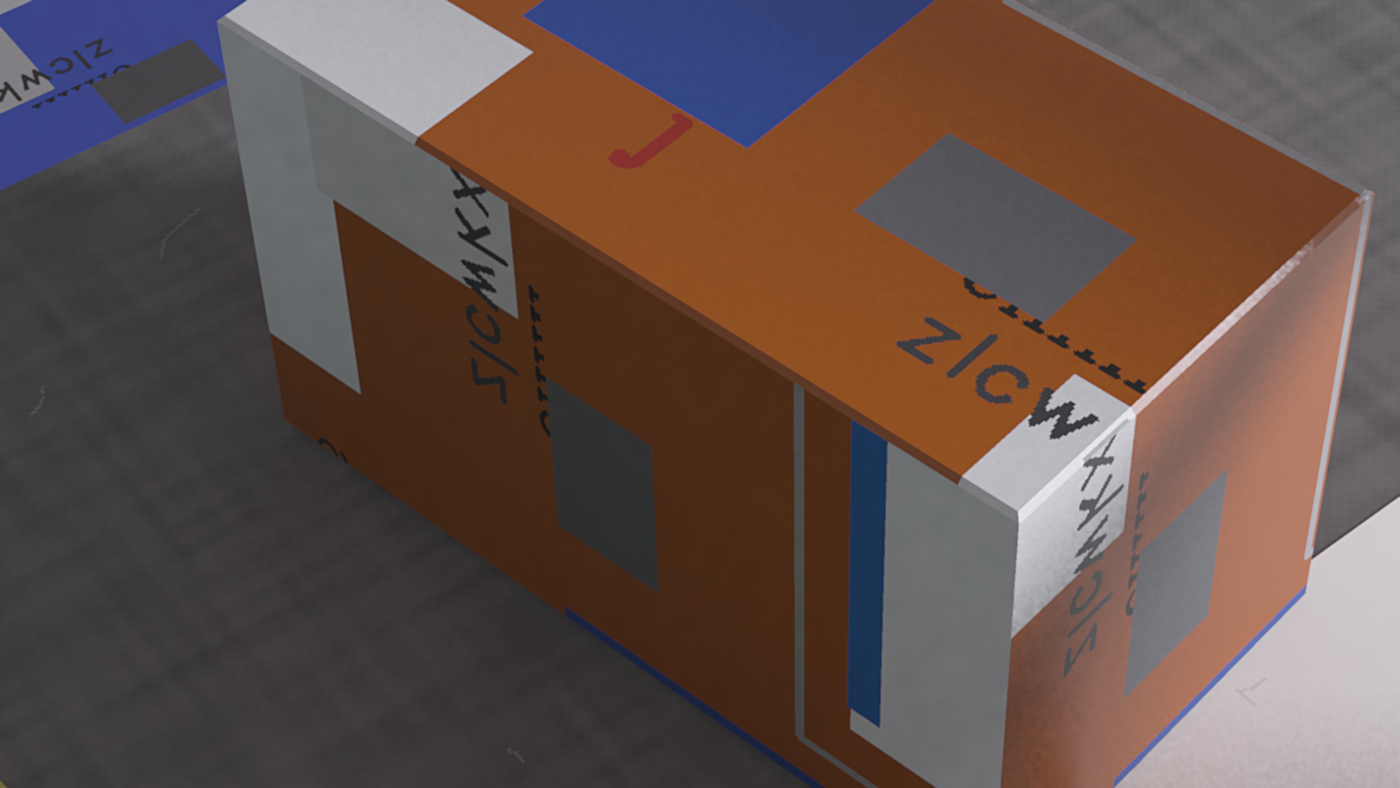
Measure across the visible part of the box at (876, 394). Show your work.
Physical size ≈ 15.0 cm
Opposite edges: (280, 394), (1339, 394)
Apparent size = 1339 − 280 = 1059 px
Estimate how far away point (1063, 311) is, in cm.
38.5
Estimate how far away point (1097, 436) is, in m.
0.37
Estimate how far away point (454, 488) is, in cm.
45.5
